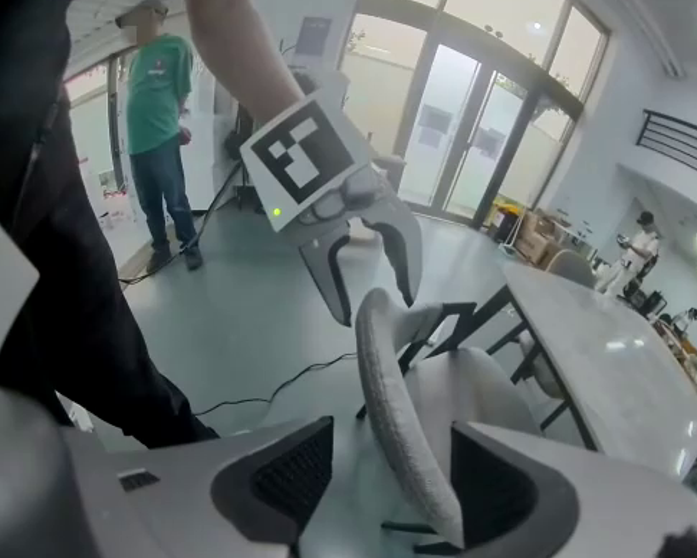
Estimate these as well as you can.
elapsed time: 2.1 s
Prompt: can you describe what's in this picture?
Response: a wrist camera view of a bright room where two grippers, one with a black and white square marker on it, are around a light grey chair by a table, with a person in a green shirt standing in the background.

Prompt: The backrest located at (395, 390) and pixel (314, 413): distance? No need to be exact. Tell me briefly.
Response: From the backrest located at (395, 390) to pixel (314, 413) it is 0.9 m.

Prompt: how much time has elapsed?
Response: 2.1 seconds have elapsed.

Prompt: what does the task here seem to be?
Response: gripping or moving a chair

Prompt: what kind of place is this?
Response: it's an indoor room with a smooth greenish floor and big glass doors.

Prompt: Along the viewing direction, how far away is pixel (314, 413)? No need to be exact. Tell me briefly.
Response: From the lens, pixel (314, 413) is about 0.8 m away.

